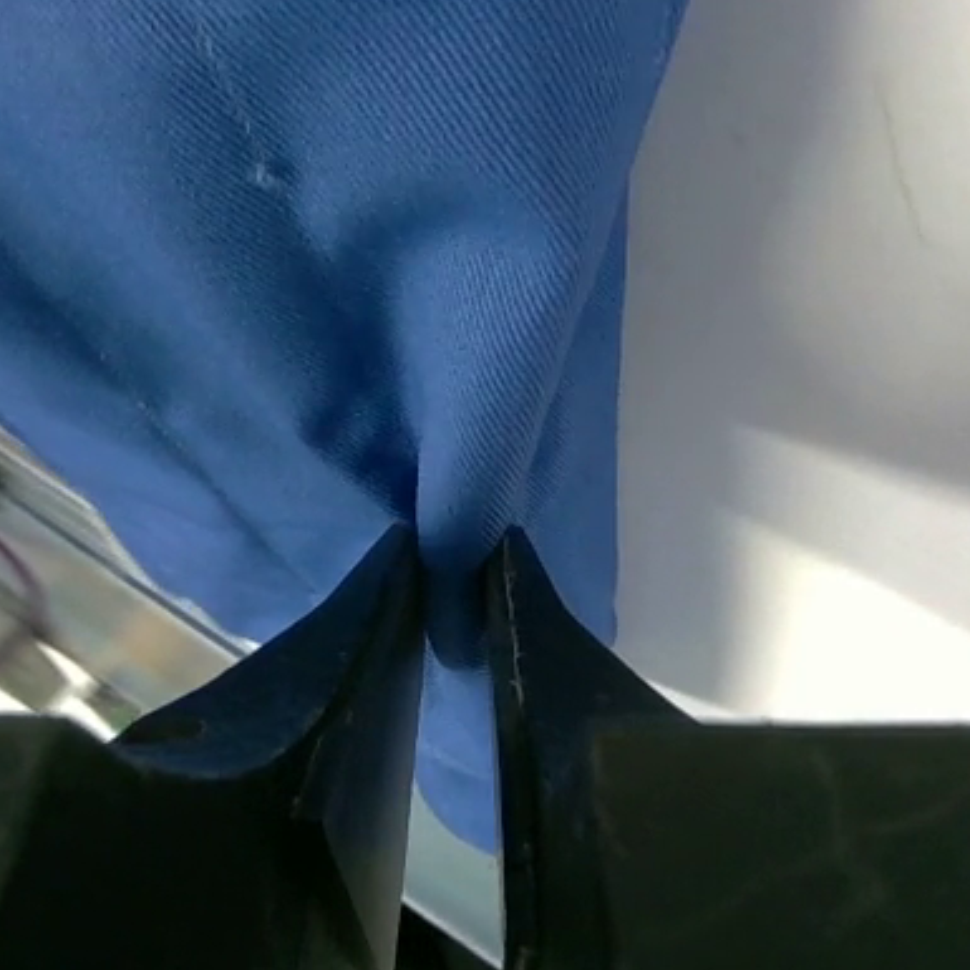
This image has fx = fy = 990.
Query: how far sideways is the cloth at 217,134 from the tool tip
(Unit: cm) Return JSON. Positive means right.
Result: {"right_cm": -3.0}
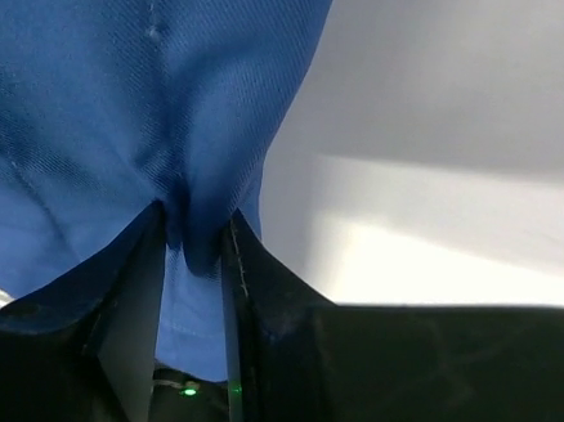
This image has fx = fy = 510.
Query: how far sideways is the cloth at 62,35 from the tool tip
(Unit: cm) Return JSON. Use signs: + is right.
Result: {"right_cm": -3.0}
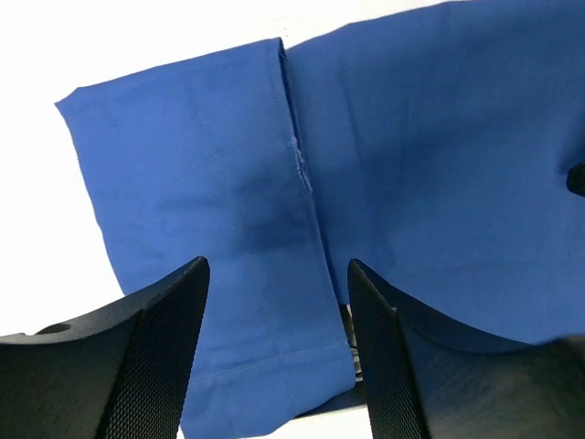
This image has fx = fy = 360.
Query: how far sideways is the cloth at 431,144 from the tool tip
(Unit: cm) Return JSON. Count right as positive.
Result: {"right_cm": 8.2}
